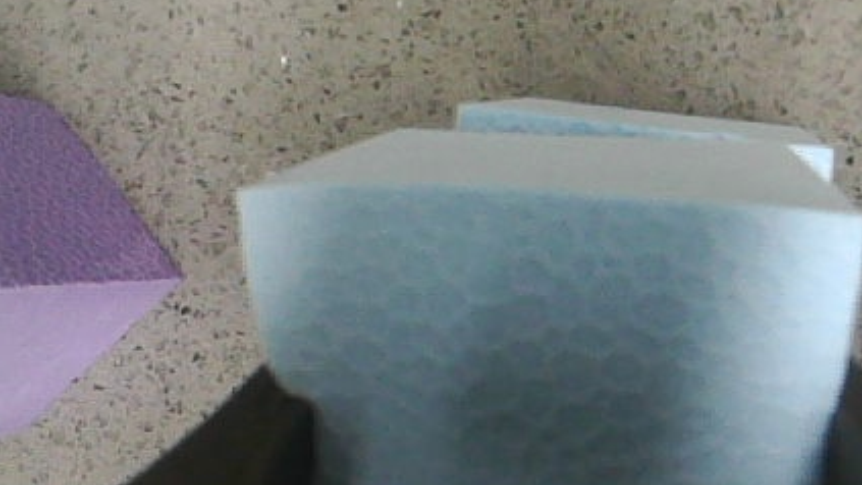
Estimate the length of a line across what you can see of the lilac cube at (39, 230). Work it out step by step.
Real span ≈ 7.7 cm
Edge pixels: (39, 102), (39, 414)
Span in pixels = 414 − 102 = 312 px
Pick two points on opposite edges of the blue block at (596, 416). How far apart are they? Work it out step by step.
Real span ≈ 4.9 cm
Edge pixels: (320, 416), (830, 416)
Span in pixels = 830 − 320 = 510 px
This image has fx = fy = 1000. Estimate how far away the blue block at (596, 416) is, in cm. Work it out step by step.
Distance = focal length × real span / span in pixels = 1000 × 4.9 / 510 = 9.6 cm
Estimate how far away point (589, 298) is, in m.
0.09
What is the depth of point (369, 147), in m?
0.12
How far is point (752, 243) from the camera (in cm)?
9.0
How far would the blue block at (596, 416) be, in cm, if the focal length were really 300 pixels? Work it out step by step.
Distance = focal length × real span / span in pixels = 300 × 4.9 / 510 = 2.9 cm
